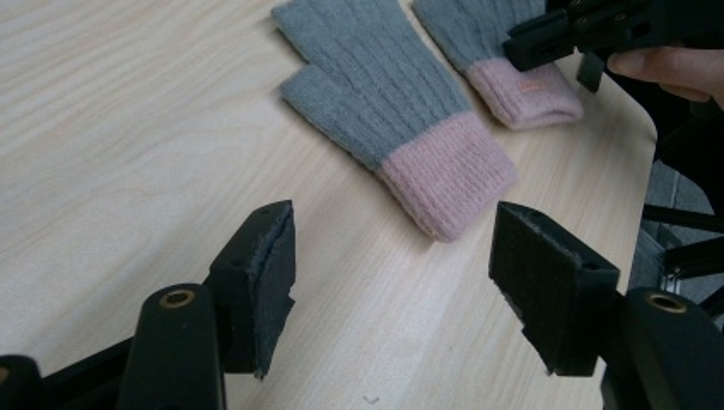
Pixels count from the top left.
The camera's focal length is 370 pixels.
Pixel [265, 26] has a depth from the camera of 20.5 cm.
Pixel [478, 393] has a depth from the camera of 17.5 cm.
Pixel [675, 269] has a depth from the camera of 125.4 cm.
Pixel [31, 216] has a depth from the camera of 13.5 cm.
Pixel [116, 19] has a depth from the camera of 17.4 cm.
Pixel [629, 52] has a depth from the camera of 21.8 cm.
